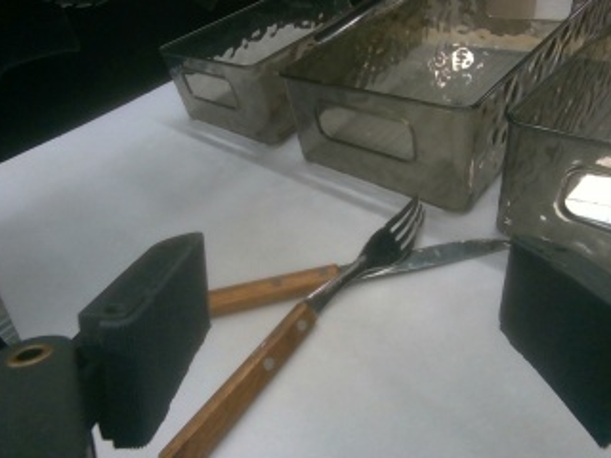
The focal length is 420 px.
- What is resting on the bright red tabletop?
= The tabletop is white, not red; cutlery and bins are on it.
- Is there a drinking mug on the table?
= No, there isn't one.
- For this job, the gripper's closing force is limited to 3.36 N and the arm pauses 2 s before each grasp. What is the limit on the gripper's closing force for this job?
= The gripper's closing force is limited to 3.36 N.
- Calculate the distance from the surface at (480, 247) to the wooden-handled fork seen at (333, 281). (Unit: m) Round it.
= 0.09
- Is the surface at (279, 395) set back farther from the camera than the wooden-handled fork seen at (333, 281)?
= no
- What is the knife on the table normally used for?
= Cutting food.
